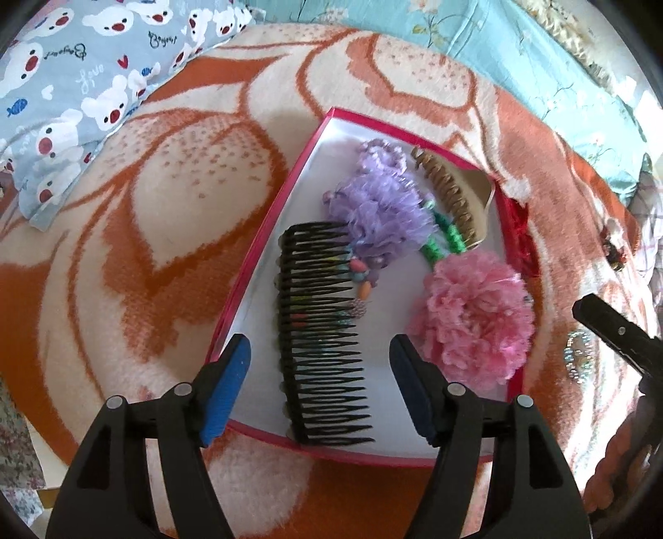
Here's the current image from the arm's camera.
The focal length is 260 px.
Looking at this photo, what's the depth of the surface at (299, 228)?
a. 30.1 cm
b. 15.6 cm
b
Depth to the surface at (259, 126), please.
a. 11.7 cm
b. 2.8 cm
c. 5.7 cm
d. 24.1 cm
d
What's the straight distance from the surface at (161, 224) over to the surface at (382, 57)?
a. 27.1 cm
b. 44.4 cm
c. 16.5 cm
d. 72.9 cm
b
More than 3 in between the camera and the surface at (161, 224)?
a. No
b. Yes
b
